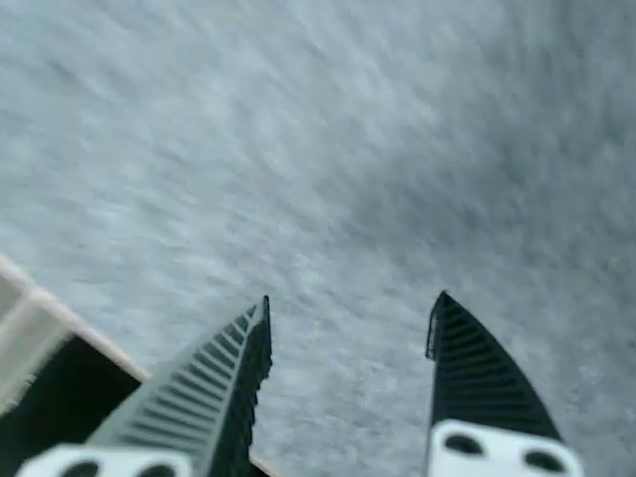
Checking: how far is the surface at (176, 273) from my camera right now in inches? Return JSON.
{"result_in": 8}
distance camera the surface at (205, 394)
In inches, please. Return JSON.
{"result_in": 4}
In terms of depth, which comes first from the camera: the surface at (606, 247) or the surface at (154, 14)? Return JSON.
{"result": "surface at (154, 14)"}
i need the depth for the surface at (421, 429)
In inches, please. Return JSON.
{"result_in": 9}
